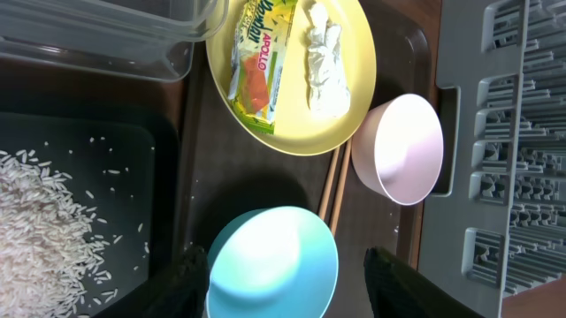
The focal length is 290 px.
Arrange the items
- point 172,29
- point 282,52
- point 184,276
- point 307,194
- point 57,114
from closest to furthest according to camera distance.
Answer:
point 184,276 → point 172,29 → point 57,114 → point 282,52 → point 307,194

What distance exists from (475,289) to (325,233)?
234 millimetres

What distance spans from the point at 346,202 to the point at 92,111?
0.253 meters

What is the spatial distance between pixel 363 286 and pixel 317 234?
138mm

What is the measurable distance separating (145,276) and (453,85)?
42.3cm

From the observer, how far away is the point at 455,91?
1.273 feet

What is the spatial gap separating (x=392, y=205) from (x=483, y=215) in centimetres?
10.6

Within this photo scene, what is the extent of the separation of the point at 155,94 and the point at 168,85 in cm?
1.3

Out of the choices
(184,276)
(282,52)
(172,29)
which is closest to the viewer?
(184,276)

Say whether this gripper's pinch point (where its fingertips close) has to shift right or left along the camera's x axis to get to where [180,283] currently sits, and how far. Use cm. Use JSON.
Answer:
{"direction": "left", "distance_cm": 2.5}

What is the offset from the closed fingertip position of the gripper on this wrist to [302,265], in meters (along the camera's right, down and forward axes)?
(0.018, 0.070, 0.186)

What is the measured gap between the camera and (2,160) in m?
0.174

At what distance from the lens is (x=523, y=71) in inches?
18.81

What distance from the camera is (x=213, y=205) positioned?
0.803 ft

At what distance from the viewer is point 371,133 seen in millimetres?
286

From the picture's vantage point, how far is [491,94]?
35.4 centimetres

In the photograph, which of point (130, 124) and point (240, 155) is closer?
point (130, 124)

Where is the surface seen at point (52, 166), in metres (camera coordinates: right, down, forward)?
(-0.153, 0.005, 0.186)

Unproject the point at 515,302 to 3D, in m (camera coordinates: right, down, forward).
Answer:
(0.463, 0.288, 0.572)

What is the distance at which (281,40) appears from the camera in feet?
0.837

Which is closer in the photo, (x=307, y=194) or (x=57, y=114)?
(x=57, y=114)

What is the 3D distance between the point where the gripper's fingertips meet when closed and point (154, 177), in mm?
160

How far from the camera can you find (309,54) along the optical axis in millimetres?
278

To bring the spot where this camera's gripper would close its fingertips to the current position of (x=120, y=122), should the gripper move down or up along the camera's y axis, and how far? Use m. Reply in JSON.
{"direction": "up", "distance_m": 0.060}

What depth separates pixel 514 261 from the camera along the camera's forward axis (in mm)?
443

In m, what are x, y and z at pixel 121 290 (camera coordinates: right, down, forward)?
(-0.121, 0.097, 0.211)
